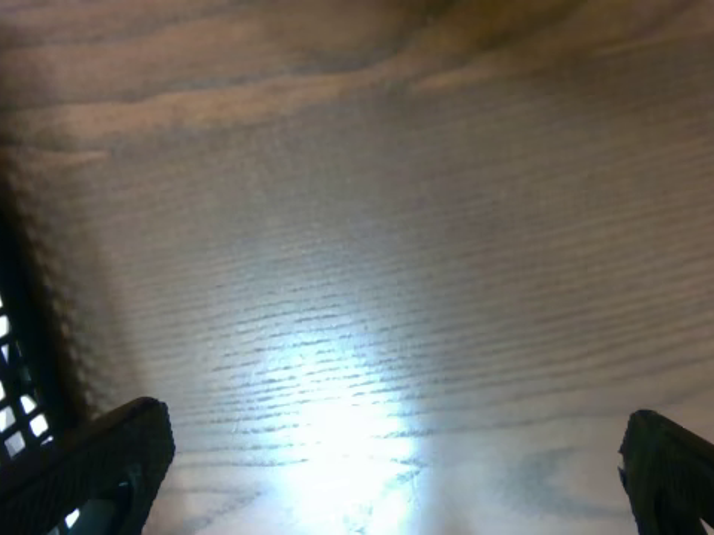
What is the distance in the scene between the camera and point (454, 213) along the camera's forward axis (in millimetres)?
213

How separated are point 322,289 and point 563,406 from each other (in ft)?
0.426

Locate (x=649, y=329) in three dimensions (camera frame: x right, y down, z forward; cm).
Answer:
(13.6, 2.9, 21.4)

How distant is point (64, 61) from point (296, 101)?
0.339 ft

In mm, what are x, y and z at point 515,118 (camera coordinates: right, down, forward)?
(68, -64, 201)

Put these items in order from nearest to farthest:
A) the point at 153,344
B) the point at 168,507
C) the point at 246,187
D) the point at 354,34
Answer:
the point at 354,34
the point at 246,187
the point at 153,344
the point at 168,507

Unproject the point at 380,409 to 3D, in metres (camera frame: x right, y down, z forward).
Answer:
(0.012, 0.070, 0.239)

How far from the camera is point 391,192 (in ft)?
0.702

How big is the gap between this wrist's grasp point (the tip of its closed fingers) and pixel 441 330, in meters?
0.135

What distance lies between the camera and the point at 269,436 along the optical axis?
0.249 m

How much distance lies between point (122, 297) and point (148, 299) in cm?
1.3

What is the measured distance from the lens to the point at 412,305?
0.738ft

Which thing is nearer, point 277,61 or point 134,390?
point 277,61

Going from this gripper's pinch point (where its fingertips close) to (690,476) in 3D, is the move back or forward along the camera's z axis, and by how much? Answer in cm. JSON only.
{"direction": "back", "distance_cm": 2.4}

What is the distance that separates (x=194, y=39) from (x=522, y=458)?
247 millimetres

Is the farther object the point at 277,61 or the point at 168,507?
the point at 168,507

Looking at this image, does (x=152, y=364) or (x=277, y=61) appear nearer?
(x=277, y=61)

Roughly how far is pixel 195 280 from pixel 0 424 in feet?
0.320

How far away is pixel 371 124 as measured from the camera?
209 millimetres

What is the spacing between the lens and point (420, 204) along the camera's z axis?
0.214 metres

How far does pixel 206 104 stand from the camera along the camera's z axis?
0.215 metres

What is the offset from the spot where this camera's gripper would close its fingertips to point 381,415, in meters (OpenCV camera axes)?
(0.006, 0.039, 0.145)

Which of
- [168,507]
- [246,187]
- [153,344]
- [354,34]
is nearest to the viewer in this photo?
[354,34]

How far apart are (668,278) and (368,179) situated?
14.3cm

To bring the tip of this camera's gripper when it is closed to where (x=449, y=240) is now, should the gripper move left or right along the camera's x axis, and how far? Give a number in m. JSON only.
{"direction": "right", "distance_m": 0.035}

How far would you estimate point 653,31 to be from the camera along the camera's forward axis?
0.187 meters

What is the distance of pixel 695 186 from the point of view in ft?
0.648
